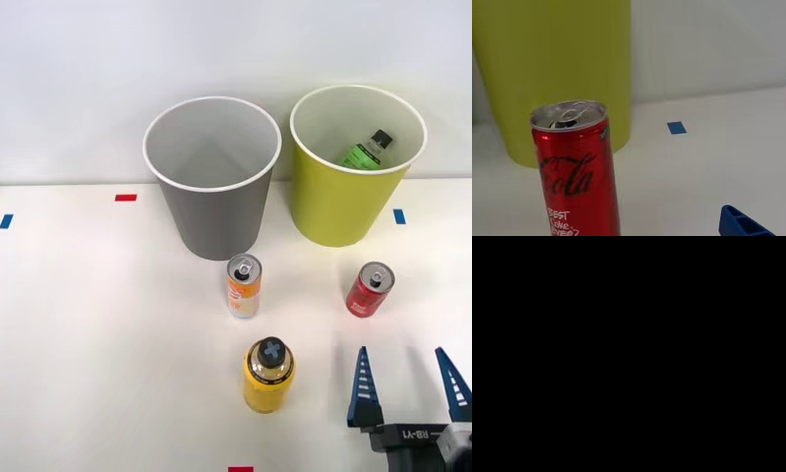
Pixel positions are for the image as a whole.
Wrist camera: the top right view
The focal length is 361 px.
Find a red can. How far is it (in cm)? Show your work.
Pixel: (576, 179)
Endpoints: (542, 185), (614, 177)
Size in pixels = √((614 − 542)² + (185 − 177)²) = 72 px
True size ≈ 4.9 cm
Distance = focal length × true size / size in pixels = 361 × 4.9 / 72 = 24.6 cm
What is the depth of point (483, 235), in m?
0.30
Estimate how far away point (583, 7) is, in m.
0.33
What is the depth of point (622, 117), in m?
0.41
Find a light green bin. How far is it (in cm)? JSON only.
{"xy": [545, 39], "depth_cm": 33.1}
